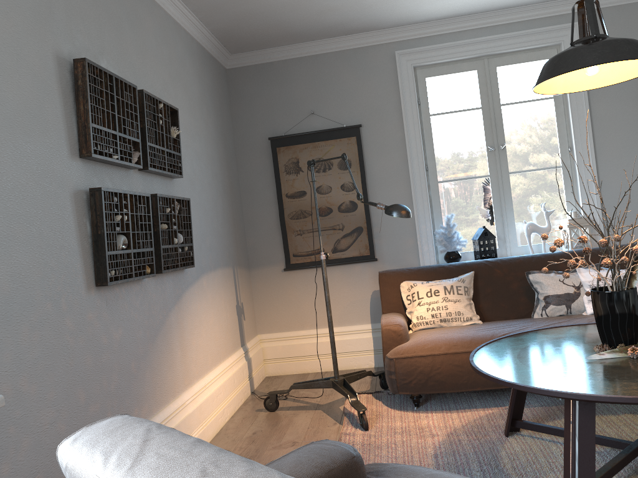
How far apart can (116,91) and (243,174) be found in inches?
86.0

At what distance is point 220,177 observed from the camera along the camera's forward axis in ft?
13.9

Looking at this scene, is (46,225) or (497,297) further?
(497,297)

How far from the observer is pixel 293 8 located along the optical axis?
387cm

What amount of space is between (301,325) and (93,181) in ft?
8.65

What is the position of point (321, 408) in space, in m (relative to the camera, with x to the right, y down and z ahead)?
(0.02, 1.14, 3.64)

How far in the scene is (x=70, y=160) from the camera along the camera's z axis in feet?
7.33

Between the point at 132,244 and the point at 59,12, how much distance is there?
102cm

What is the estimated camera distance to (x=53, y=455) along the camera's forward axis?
75.7 inches

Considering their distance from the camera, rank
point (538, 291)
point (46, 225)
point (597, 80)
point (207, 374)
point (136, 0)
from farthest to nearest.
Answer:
point (538, 291), point (207, 374), point (136, 0), point (597, 80), point (46, 225)

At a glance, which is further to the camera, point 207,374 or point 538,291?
point 538,291

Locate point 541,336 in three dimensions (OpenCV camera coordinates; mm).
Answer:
(1140, 517, 2827)

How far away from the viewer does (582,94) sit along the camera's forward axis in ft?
14.2

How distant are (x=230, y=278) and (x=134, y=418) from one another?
9.88 ft

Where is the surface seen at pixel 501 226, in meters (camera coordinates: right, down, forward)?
(1.48, -0.07, 4.49)

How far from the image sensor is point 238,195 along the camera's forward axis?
4669 millimetres

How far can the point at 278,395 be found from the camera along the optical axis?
13.3ft

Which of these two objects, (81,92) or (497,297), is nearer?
(81,92)

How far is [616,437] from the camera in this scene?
2.64 metres

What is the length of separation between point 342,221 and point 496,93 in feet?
5.33

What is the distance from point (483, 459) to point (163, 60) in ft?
9.23

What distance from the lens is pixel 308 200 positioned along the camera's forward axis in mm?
4619

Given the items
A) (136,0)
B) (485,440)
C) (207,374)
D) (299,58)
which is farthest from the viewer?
(299,58)
